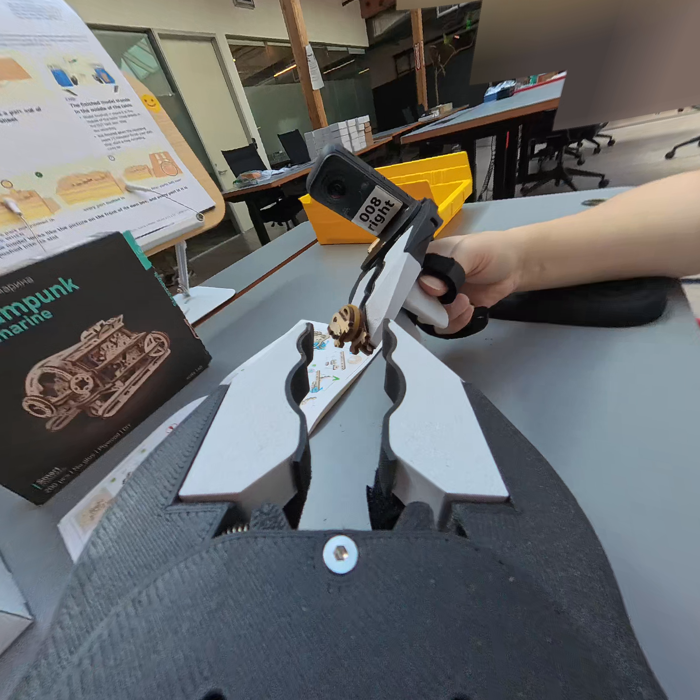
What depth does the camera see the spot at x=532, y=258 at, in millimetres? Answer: 265
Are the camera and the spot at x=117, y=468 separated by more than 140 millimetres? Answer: yep
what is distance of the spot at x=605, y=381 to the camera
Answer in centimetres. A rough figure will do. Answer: 23
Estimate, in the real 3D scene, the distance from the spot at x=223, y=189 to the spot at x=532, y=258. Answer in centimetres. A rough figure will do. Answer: 517
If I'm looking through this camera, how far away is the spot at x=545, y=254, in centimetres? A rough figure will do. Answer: 27
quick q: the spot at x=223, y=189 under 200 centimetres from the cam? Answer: nope
